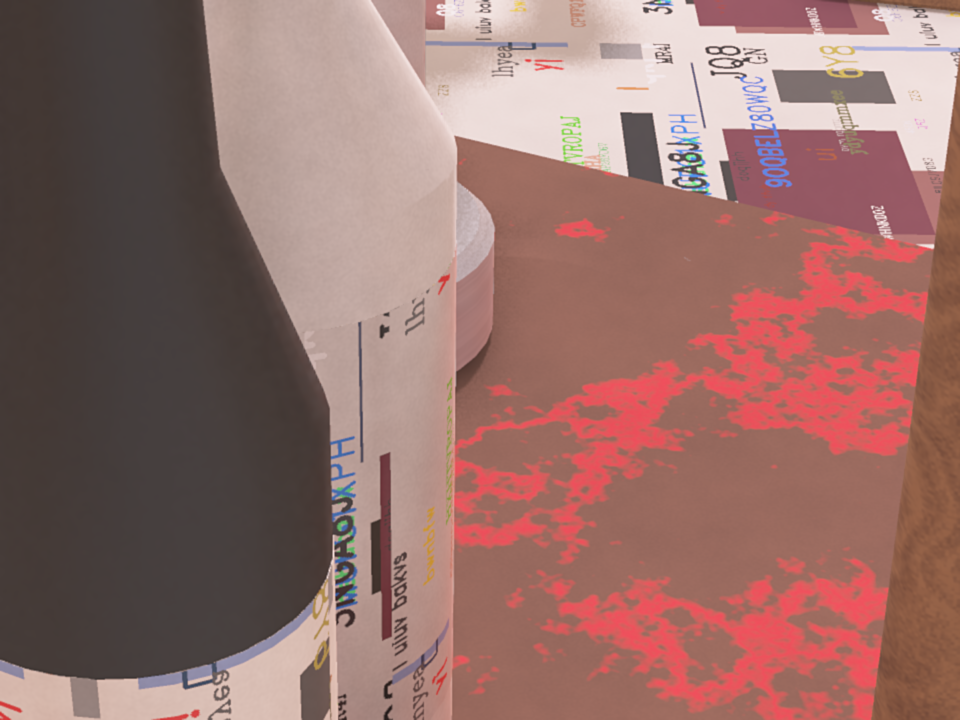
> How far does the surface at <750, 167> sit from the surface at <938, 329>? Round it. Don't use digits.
thirty-seven centimetres
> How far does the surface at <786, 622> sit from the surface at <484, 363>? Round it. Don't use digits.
thirteen centimetres
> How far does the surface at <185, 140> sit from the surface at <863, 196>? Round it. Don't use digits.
forty-three centimetres
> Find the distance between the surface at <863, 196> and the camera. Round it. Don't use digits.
seventy centimetres
